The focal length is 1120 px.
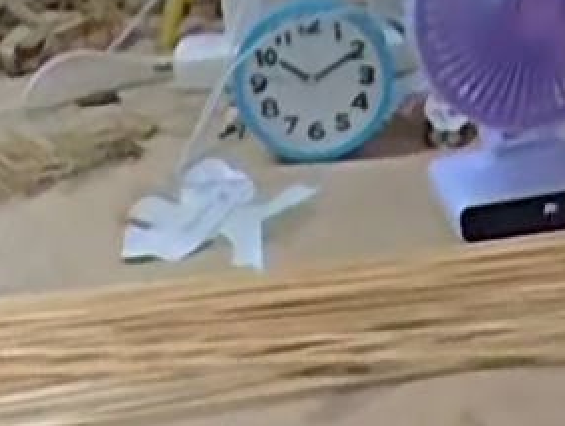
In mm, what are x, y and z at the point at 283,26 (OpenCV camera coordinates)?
(1, -134, 812)

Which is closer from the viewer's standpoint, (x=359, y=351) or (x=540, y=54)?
(x=359, y=351)

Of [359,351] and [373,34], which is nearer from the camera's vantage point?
[359,351]

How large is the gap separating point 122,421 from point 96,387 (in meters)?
0.04

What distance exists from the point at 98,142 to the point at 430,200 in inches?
11.27

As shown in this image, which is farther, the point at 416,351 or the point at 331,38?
the point at 331,38

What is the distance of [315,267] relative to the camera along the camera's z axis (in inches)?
26.82

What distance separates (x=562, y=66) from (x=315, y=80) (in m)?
0.19

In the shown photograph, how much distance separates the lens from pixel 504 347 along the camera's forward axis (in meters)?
0.60

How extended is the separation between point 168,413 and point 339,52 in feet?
1.10

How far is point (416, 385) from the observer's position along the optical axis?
1.937 feet

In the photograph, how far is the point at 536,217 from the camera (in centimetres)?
71.5

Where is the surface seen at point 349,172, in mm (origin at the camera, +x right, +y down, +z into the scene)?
(48, -29, 803)

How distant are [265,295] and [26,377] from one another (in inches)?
5.76

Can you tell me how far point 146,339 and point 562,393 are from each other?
23.3cm

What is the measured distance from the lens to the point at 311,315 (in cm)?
64.6

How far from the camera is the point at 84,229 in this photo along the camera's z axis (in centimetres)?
78.8

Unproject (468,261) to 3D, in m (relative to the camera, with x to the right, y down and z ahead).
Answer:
(0.111, 0.029, 0.668)

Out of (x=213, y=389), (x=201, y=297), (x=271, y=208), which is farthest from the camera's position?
(x=271, y=208)

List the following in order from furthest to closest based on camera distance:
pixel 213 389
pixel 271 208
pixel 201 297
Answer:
pixel 271 208 → pixel 201 297 → pixel 213 389

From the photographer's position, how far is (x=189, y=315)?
658mm

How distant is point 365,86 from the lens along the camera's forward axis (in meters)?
0.83

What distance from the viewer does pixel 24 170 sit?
860 mm
